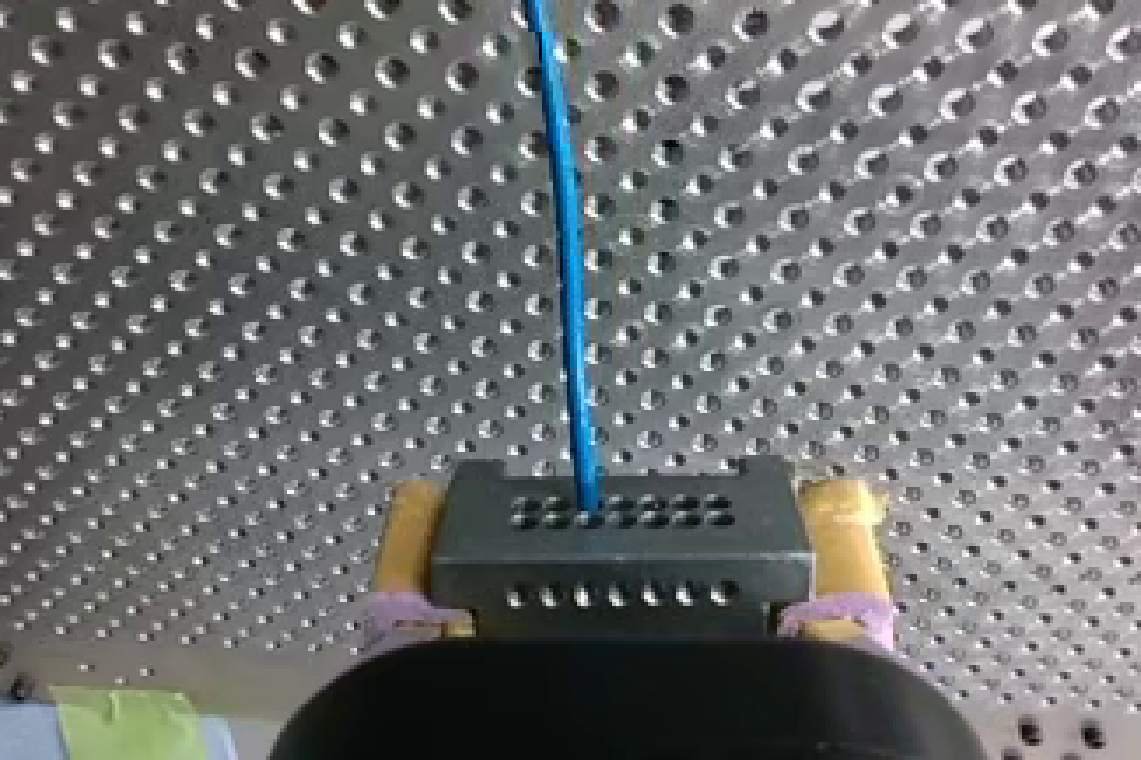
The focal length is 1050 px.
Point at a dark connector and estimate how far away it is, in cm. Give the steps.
Position in the image: (614, 527)
Edge pixels: (432, 548), (806, 548)
Apparent span = 806 - 432 = 374 px
True span ≈ 4.0 cm
Depth = focal length * true span / apparent span = 1050 * 4.0 / 374 = 11.2 cm
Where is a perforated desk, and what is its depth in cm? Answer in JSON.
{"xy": [953, 236], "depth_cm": 32.6}
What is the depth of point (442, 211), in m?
0.331
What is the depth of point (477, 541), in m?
0.114
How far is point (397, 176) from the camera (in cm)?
32.4
